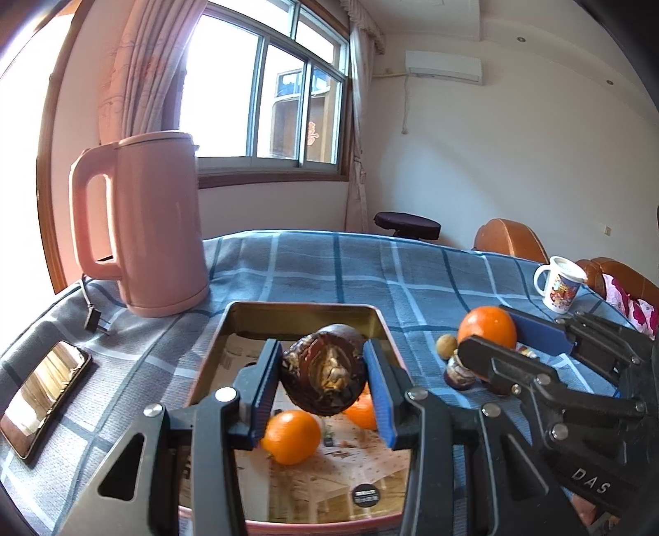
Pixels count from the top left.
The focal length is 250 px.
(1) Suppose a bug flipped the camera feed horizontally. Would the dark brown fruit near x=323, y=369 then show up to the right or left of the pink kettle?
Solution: left
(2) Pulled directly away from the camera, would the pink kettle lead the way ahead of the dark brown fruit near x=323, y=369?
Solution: yes
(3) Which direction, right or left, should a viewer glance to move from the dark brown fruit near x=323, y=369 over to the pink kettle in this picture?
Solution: left
